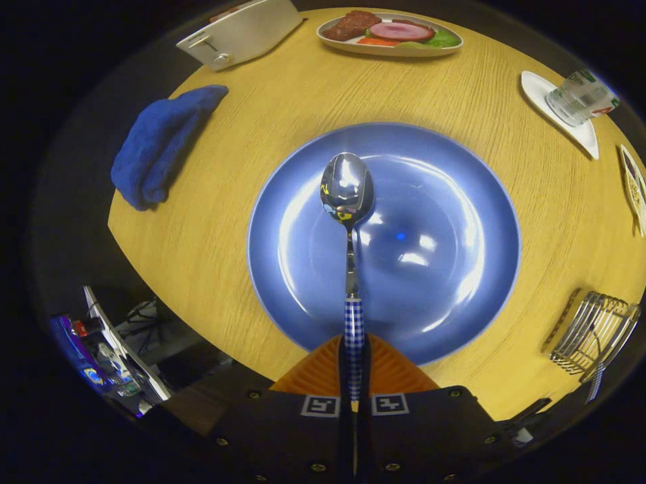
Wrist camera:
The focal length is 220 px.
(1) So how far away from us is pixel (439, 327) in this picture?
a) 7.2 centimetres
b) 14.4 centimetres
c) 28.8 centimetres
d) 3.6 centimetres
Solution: b
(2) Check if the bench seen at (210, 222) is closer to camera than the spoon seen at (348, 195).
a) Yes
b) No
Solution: b
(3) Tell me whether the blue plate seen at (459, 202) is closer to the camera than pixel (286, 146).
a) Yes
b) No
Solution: a
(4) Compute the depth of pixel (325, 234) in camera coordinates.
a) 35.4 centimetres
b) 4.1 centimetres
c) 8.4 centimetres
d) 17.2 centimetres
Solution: d
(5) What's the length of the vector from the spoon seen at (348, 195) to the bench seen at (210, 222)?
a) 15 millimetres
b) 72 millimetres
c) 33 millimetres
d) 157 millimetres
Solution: d
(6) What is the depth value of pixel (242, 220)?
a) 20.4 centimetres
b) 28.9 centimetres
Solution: a
